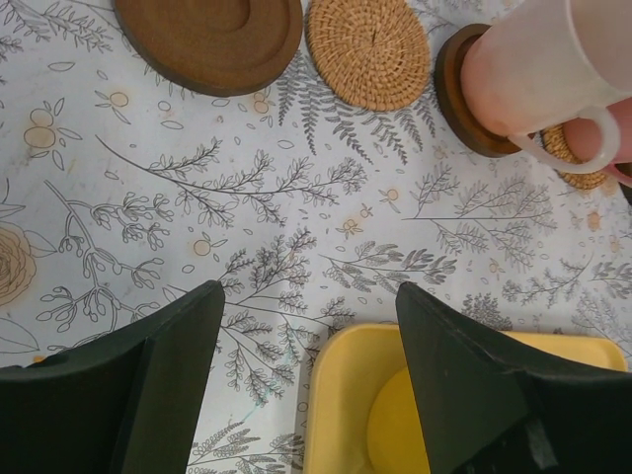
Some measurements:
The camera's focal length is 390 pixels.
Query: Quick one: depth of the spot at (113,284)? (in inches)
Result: 8 inches
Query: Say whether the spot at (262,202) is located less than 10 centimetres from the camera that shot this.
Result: No
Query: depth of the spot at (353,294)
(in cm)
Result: 25 centimetres
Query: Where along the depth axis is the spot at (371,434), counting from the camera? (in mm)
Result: 230 millimetres
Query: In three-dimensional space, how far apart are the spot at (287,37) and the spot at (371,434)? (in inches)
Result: 10 inches
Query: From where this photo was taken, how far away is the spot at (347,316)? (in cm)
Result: 24 centimetres
